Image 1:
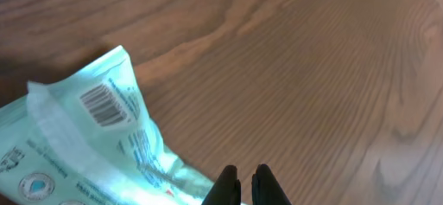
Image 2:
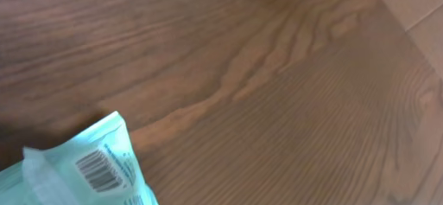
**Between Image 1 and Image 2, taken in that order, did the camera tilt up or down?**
up

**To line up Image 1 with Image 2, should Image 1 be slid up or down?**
down

